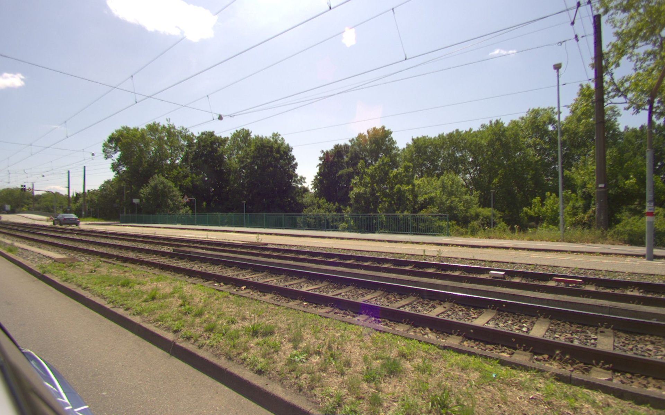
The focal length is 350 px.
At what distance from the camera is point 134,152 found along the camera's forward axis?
5525 cm

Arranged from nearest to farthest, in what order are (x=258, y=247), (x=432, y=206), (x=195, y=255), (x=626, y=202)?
1. (x=195, y=255)
2. (x=258, y=247)
3. (x=626, y=202)
4. (x=432, y=206)

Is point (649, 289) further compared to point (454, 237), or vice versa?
point (454, 237)

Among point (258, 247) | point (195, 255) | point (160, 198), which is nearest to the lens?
point (195, 255)

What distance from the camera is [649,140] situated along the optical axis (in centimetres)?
5762

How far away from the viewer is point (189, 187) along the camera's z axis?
189 feet

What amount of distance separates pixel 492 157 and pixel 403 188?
4827 centimetres

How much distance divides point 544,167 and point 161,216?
71.0 meters

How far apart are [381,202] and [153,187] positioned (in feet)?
123

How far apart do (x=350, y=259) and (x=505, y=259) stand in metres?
4.88

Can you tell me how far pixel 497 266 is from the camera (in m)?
9.15

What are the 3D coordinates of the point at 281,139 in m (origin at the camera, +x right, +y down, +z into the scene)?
(-8.94, -12.55, 67.15)

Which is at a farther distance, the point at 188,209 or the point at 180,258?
the point at 188,209

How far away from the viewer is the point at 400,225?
2434 centimetres

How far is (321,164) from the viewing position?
68.7 m

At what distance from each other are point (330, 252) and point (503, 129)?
63728 mm

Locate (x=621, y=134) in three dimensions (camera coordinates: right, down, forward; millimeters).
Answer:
(60286, -14315, 70818)

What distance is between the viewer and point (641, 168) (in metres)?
17.2

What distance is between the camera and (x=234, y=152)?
6996 centimetres

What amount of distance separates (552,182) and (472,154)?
15.0m

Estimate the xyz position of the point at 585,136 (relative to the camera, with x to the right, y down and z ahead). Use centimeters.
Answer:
(5272, -1384, 7050)

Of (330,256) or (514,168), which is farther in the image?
(514,168)

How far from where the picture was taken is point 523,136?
7185 centimetres
